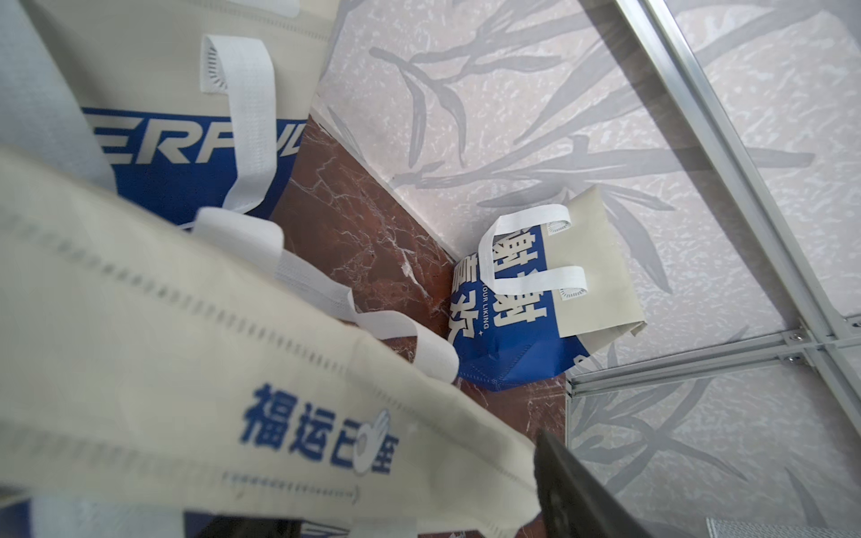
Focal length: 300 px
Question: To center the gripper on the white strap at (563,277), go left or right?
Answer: Right.

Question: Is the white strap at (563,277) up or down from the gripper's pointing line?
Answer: Down.

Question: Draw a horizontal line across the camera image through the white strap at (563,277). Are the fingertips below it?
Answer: Yes.

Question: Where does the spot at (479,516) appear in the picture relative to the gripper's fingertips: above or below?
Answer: Below.

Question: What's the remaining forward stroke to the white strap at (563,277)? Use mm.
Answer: 243 millimetres.

